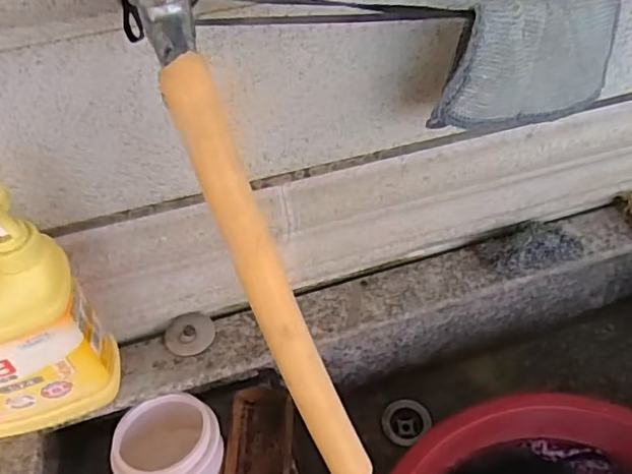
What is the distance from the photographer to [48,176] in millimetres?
426

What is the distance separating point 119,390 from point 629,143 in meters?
0.537

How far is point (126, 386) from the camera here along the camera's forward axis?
532mm

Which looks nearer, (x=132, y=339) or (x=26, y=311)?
(x=26, y=311)

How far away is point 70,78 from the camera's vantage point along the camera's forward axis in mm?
379

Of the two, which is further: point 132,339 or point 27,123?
point 132,339

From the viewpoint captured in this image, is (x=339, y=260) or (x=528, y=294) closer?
(x=339, y=260)

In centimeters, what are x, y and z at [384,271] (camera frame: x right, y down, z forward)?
(7.2, 3.6, 61.5)

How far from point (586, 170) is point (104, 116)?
0.461m

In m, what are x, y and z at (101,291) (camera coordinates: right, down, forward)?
(-0.184, 0.046, 0.501)

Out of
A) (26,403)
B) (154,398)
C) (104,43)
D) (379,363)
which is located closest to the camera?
(104,43)

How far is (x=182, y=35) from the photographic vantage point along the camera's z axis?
263 mm

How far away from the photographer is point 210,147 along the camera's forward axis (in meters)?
0.265

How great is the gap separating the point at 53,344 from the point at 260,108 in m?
0.227

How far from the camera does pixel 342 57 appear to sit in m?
0.429

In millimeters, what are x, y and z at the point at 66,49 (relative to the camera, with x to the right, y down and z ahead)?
(-155, -117, 365)

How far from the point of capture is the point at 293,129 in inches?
18.15

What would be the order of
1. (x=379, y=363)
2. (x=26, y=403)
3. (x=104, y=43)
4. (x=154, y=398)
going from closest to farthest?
(x=104, y=43) → (x=26, y=403) → (x=154, y=398) → (x=379, y=363)

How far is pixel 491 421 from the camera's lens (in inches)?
23.45

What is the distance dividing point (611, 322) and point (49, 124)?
72.7cm

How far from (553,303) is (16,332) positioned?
2.010 feet

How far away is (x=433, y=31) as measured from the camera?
0.436 meters

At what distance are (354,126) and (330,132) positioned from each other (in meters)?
0.020
